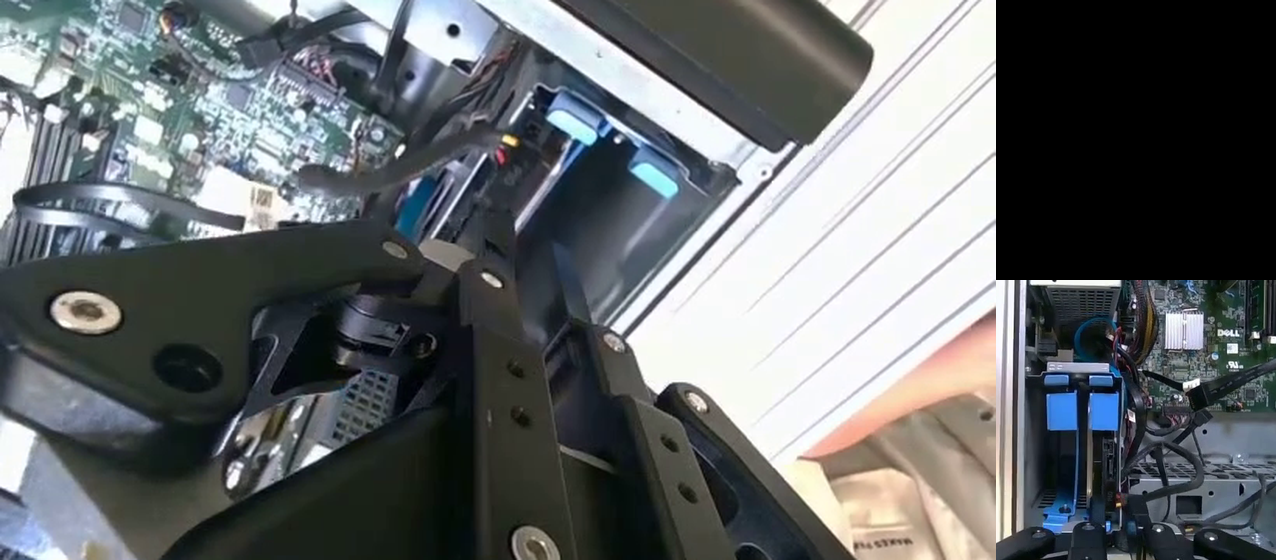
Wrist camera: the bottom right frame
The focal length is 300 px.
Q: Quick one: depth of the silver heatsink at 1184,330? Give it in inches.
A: Somewhere near 13 inches.
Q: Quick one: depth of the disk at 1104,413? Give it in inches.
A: Somewhere near 8 inches.
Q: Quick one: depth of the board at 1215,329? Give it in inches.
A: Somewhere near 14 inches.
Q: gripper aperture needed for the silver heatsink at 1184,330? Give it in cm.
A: It measures about 4 centimetres.
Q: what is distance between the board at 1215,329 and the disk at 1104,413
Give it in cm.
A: About 21 centimetres, straight-line.
